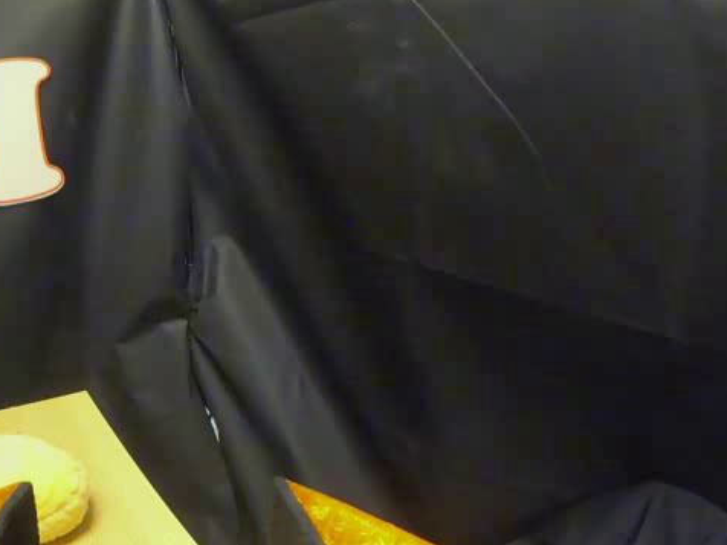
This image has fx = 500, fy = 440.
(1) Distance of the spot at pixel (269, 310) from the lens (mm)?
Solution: 819 mm.
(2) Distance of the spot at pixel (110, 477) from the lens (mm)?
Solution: 549 mm.
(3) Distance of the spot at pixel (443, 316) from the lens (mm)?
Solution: 589 mm.
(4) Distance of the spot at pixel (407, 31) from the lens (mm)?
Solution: 493 mm.
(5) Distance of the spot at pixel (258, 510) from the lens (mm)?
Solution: 887 mm.
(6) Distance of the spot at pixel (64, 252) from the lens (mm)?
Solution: 767 mm.
